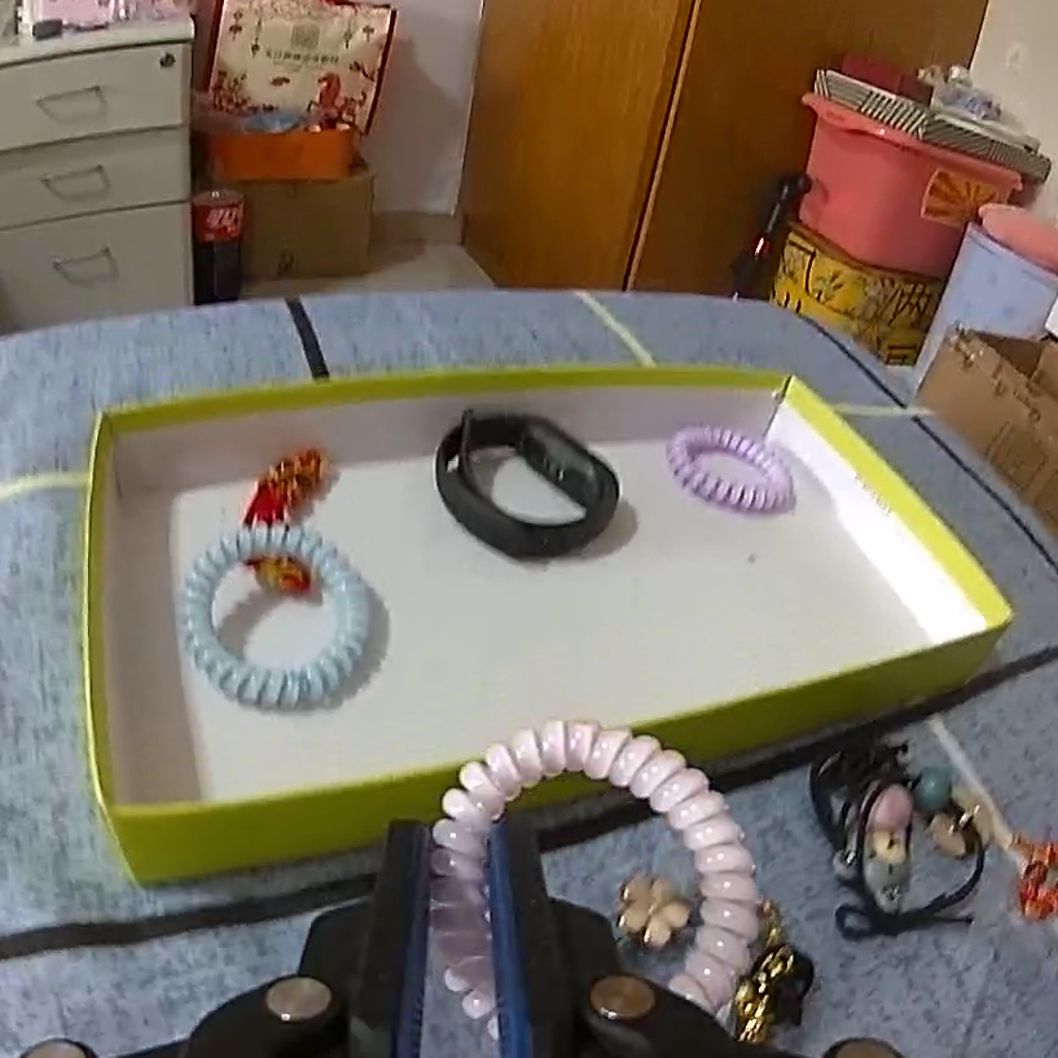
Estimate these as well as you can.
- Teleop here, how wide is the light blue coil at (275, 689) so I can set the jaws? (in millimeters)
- 51 mm
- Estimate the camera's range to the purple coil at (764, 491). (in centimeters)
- 28.8 cm
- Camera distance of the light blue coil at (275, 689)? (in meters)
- 0.199 m
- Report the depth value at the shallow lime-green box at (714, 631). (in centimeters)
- 24.2 cm
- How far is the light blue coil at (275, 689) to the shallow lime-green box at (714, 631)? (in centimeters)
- 13.6 cm
